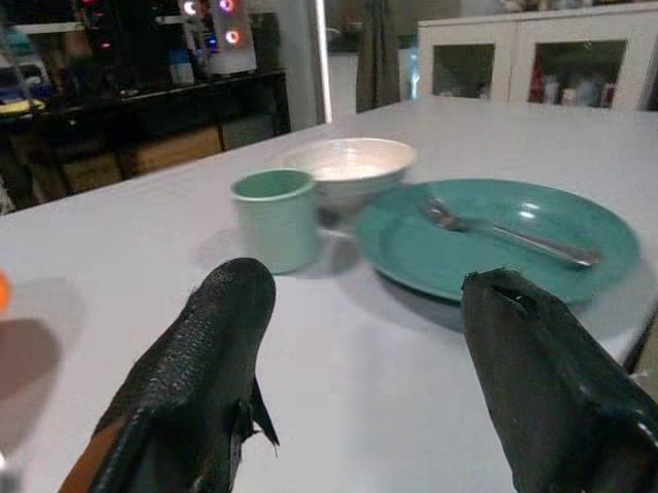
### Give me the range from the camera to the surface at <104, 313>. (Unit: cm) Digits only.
36.0

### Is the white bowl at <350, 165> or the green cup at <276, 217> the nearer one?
green cup

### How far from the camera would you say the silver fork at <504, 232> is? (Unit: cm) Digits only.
39.4

